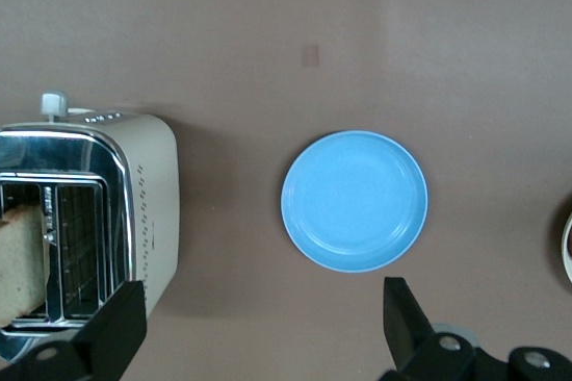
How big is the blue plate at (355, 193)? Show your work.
Physical span ≈ 19.9 cm
Edges: (303, 252), (405, 150)
Span in the image = √((405 − 303)² + (252 − 150)²) = 144 px
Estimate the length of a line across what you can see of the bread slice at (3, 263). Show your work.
Physical span ≈ 10.0 cm
Edges: (2, 219), (6, 326)
Span in the image = √((6 − 2)² + (326 − 219)²) = 107 px
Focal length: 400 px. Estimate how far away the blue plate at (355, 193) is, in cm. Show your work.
Depth = focal length × physical span ÷ span in the image = 400 × 19.9 ÷ 144 = 55.3 cm
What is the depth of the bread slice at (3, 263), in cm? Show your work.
Depth = focal length × physical span ÷ span in the image = 400 × 10.0 ÷ 107 = 37.4 cm
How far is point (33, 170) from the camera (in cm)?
37.4
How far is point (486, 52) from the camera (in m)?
0.54
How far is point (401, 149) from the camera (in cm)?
53.7
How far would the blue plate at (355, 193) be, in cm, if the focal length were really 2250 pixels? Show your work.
Depth = focal length × physical span ÷ span in the image = 2250 × 19.9 ÷ 144 = 310.9 cm
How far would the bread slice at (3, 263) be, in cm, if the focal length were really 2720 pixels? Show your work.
Depth = focal length × physical span ÷ span in the image = 2720 × 10.0 ÷ 107 = 254.2 cm
